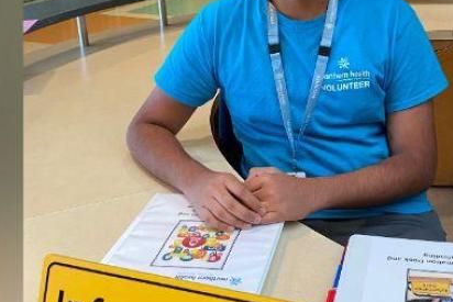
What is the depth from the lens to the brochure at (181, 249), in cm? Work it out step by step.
Edge pixels: (128, 226), (274, 257)
Real size across the line of sight ≈ 22.2 cm
Size in pixels = sqrt((274 - 128)^2 + (257 - 226)^2) = 149 px
Focal length ≈ 610 px
Distance from the camera = focal length * real size / size in pixels = 610 * 22.2 / 149 = 90.9 cm
